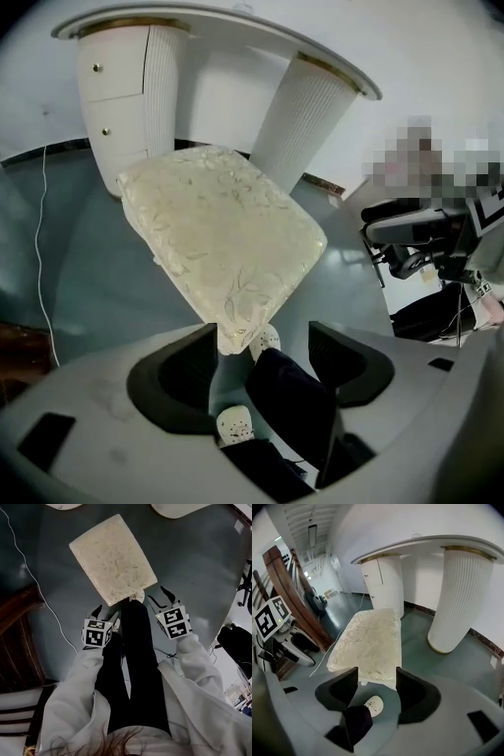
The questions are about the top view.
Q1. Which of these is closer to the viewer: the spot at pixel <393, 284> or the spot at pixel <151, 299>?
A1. spot at pixel <151, 299>

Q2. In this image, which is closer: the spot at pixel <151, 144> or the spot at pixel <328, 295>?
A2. spot at pixel <151, 144>

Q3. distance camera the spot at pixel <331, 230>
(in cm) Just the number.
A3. 95.5

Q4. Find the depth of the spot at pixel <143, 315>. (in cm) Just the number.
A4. 43.9

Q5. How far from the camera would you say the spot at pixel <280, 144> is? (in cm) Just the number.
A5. 52.4

